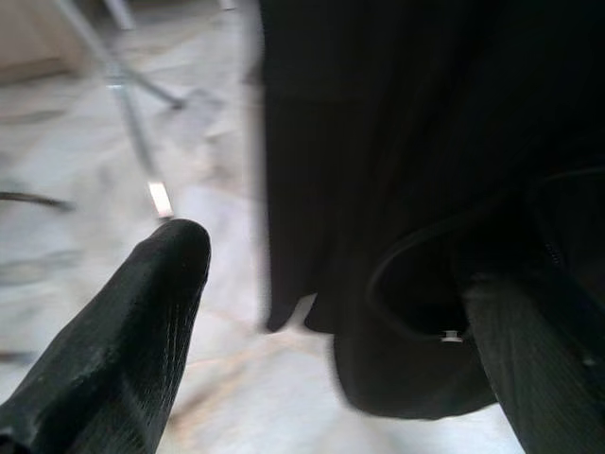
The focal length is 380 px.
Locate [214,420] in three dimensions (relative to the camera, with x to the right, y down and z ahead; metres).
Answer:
(-0.160, 0.346, 0.684)

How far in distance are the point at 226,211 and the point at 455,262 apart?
2.756 ft

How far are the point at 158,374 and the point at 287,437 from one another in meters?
0.681

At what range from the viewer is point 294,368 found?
711mm

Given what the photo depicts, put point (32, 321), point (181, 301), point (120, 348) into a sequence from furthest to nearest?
point (32, 321) → point (181, 301) → point (120, 348)

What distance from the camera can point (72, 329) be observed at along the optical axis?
58mm

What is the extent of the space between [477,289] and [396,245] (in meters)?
0.030

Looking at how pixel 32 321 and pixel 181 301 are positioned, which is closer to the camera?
pixel 181 301

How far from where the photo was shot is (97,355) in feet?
0.182

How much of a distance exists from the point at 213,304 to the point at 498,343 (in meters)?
0.756

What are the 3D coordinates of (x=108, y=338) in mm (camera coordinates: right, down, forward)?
(-29, 17, 57)

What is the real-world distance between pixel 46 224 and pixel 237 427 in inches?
26.85

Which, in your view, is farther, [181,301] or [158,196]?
[158,196]

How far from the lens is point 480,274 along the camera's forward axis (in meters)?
0.080

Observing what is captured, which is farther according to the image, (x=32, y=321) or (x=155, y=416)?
(x=32, y=321)

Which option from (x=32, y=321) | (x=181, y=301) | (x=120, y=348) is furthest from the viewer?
(x=32, y=321)

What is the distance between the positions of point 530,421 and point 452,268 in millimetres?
32

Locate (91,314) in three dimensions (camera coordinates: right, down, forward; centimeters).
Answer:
(-3.4, 1.4, 6.0)

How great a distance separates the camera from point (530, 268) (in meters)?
0.073

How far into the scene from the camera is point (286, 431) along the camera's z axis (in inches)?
26.08

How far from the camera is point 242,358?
2.382 ft

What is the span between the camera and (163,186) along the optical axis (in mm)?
953

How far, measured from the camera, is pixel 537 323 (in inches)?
2.55
